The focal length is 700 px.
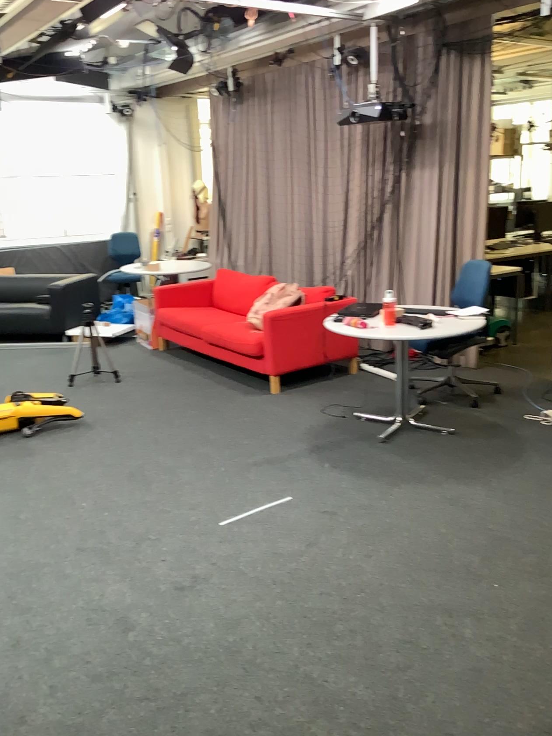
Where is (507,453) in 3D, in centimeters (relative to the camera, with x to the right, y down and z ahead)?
(135, 50, 410)

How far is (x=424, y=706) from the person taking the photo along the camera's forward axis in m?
2.18

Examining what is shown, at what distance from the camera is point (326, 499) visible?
3.62 m

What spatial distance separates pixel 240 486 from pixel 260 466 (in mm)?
284

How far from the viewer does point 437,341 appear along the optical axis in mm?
4162

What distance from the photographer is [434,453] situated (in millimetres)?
4138

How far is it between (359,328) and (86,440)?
1.90 meters

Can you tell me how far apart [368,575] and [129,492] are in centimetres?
146

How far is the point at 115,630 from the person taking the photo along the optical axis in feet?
8.56

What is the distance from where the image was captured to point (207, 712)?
2.20 metres

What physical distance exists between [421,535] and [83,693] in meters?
1.61

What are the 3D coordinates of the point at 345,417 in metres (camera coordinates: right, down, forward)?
(0.48, 0.34, 4.82)

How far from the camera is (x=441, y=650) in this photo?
7.97 ft

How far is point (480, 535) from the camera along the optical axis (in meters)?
3.18

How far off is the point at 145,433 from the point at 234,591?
78.8 inches

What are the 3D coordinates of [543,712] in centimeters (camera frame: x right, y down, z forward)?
(81, 105, 215)

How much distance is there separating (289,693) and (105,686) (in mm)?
607

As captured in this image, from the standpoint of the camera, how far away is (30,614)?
273 cm
